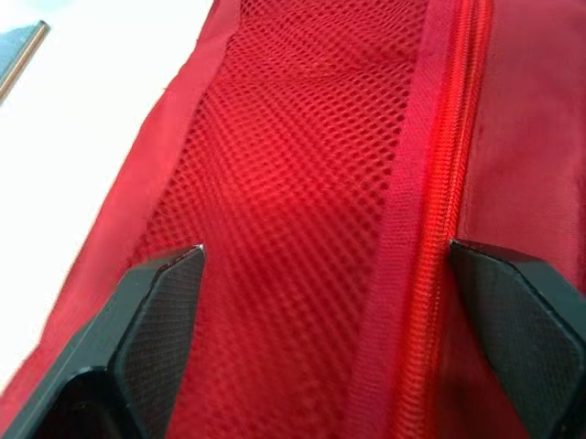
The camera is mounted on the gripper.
### Report the depth value at the spot at pixel (273, 294). (in centimeters)
10.1

### Report the depth value at the spot at pixel (404, 77). (in centimeters)
11.8

### Report the depth value at the spot at pixel (508, 35). (in centimeters)
11.8

### Report the depth value at the spot at pixel (543, 301). (in centimeters)
6.4

### Report the depth value at the spot at pixel (300, 334). (in centimeters)
9.3

### Report the depth value at the spot at pixel (469, 182). (in centimeters)
10.0

### What's the camera's distance to the spot at pixel (235, 412)? (in centimeters)
9.1

